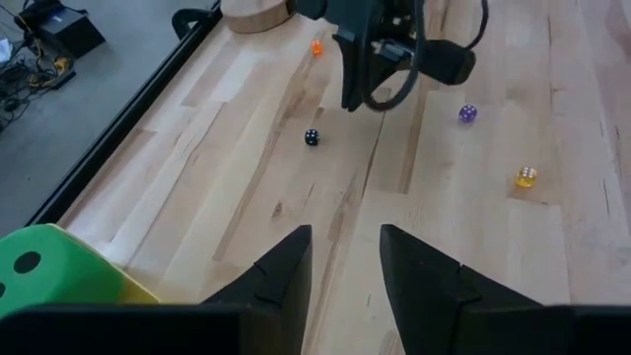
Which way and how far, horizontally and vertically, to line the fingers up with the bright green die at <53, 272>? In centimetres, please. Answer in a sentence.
Lining the jaws up with the bright green die at <53, 272> requires a translation of 21.1 cm left and 9.2 cm down.
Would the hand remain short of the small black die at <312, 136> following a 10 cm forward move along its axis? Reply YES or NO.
YES
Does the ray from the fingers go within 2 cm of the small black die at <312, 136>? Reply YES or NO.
NO
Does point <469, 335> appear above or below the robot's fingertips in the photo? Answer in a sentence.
In the photo, point <469, 335> is below the robot's fingertips.
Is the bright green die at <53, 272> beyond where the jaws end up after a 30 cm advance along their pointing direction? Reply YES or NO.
NO
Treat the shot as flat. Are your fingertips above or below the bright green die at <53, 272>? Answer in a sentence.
The fingertips appear above the bright green die at <53, 272> in the shot.
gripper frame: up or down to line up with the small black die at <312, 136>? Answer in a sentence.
In the gripper's own frame, pointing straight at the small black die at <312, 136> requires the gripper to move down.
